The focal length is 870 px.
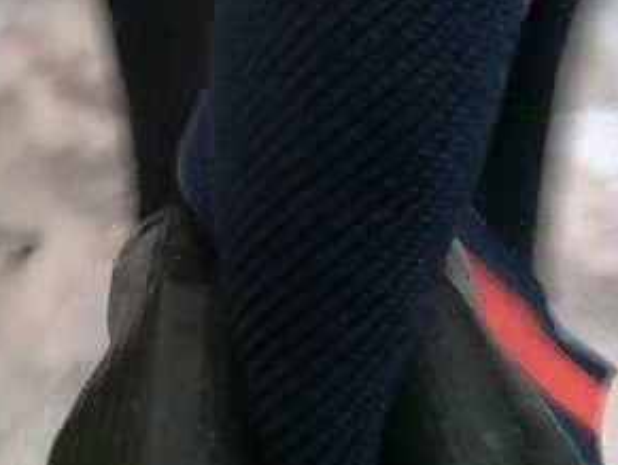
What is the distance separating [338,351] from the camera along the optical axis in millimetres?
56

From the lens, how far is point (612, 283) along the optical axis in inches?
38.34

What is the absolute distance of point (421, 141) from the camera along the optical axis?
56 millimetres

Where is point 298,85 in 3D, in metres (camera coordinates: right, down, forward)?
(-0.001, -0.010, 0.055)

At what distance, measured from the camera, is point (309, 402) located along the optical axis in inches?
2.23

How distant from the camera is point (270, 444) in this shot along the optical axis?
0.188 ft

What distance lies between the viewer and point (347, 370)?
57 millimetres

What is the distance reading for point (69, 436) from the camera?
0.210ft

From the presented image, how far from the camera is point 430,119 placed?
0.06 m

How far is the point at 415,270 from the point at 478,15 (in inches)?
0.67

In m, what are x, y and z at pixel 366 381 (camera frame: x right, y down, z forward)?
(0.004, 0.010, 0.057)

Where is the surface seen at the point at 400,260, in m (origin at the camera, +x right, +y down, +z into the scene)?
(0.006, 0.002, 0.056)

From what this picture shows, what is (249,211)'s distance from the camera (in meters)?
0.06
